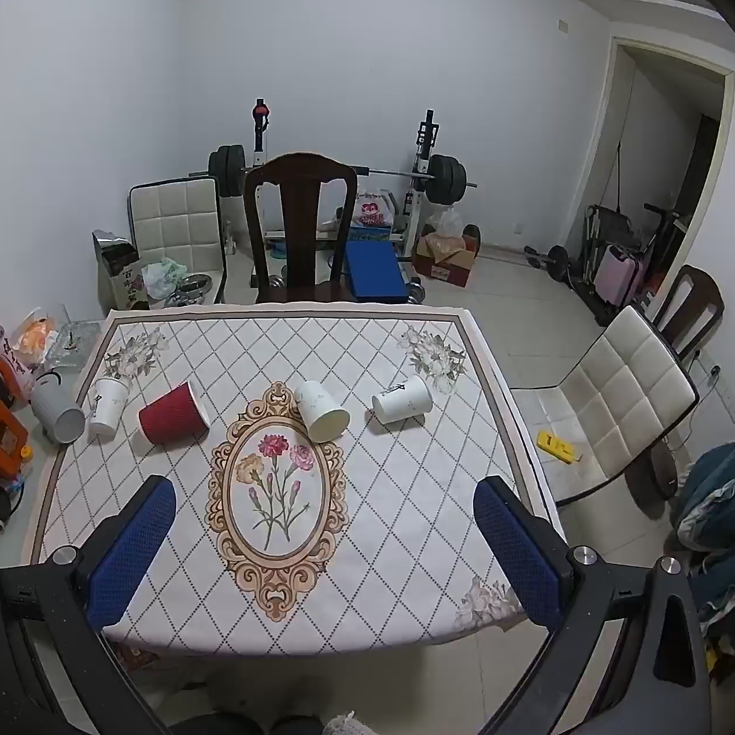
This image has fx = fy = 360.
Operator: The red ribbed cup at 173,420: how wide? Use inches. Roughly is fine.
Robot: Probably around 3 inches.
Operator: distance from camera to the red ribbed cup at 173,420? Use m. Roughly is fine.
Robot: About 0.52 metres.
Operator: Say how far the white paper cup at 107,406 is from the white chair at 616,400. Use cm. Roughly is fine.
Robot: Around 131 centimetres.
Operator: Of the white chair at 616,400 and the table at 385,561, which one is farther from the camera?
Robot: The white chair, it's more distant.
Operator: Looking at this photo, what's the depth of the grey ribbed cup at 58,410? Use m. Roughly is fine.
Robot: Roughly 0.50 metres.
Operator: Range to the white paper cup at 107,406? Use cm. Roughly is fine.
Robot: 54 centimetres, roughly.
